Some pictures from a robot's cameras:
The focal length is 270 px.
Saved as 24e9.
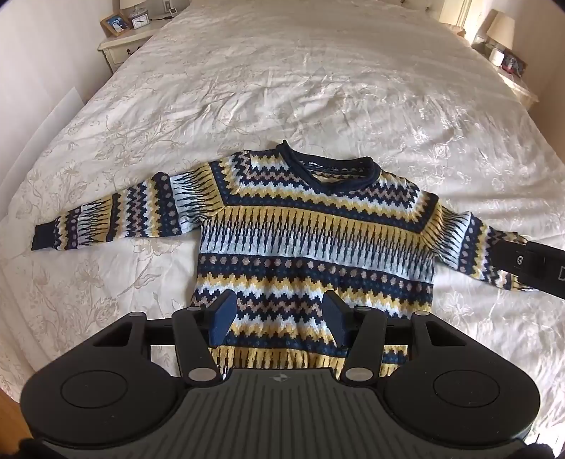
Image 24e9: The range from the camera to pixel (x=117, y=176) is 49 cm.
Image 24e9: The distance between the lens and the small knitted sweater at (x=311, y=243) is 42 cm.
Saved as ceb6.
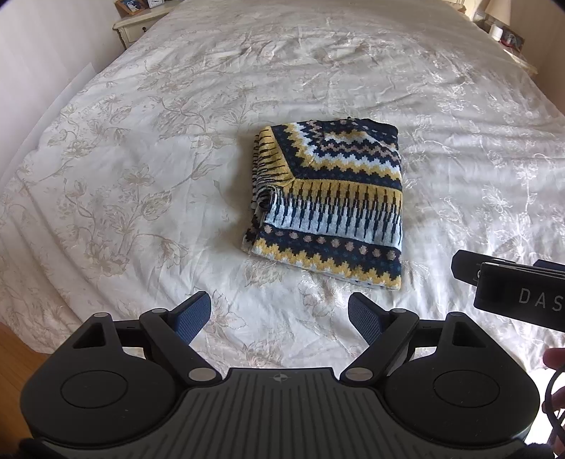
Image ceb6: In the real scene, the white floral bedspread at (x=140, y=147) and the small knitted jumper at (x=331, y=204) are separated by 36 cm, point to point.
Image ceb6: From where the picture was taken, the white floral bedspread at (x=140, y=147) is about 43 cm away.
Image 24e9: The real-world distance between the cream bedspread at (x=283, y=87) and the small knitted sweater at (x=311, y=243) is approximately 47 cm.
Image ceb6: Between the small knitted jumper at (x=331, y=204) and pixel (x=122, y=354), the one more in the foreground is pixel (x=122, y=354).
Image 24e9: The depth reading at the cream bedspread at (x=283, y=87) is 64 cm.
